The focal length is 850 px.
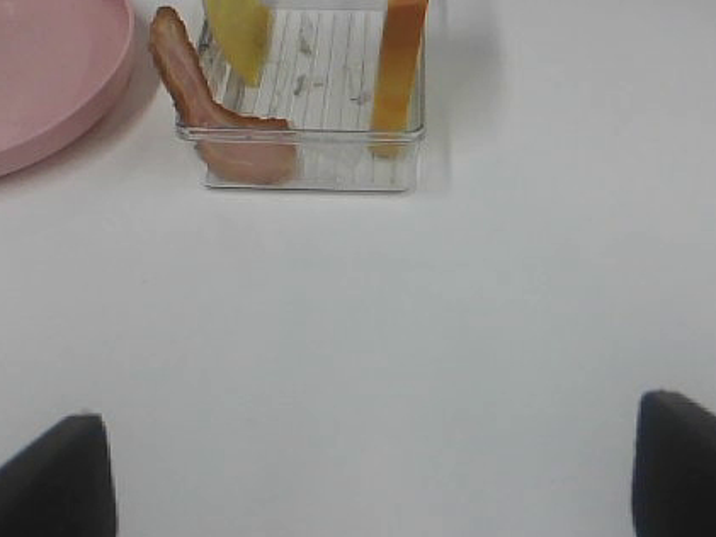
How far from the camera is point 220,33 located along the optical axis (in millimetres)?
506

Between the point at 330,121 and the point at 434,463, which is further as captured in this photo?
the point at 330,121

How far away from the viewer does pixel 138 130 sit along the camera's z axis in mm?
508

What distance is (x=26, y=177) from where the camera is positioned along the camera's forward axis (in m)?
0.485

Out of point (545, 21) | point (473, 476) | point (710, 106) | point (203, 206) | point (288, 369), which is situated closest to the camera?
point (473, 476)

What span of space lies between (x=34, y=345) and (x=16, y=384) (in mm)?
22

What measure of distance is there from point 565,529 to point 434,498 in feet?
0.180

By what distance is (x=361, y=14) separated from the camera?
1.879 feet

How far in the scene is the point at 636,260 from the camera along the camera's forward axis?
44.2 centimetres

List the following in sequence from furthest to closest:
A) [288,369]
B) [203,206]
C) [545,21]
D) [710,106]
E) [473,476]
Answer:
[545,21] → [710,106] → [203,206] → [288,369] → [473,476]

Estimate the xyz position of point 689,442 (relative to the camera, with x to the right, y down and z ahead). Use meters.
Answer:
(0.039, 0.021, 0.102)

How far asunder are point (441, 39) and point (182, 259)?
0.765 feet

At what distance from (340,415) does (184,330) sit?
9.1cm

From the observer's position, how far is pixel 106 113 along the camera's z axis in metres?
0.509

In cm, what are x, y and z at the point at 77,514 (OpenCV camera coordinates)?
(-3.4, 3.0, 10.5)

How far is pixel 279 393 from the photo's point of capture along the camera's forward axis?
0.398 metres

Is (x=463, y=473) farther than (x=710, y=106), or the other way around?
(x=710, y=106)

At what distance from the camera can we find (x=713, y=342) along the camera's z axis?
1.349 ft

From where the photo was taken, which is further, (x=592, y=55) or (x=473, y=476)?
(x=592, y=55)

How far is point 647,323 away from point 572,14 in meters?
0.249

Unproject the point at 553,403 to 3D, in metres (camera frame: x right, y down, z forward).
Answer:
(0.090, 0.062, 0.392)

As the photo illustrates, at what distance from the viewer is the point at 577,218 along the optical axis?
1.509 feet

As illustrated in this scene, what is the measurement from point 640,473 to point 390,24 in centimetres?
34.3
